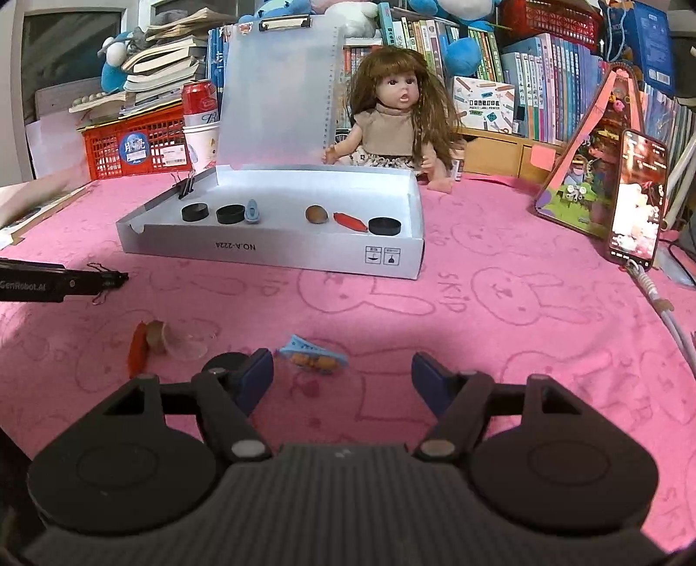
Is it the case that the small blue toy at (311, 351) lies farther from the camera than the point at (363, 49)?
no
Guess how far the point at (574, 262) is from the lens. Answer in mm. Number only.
289
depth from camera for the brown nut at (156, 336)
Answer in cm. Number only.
17.4
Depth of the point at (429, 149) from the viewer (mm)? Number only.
461
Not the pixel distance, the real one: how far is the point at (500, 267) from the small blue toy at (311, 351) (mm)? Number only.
198
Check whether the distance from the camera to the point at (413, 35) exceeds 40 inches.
no
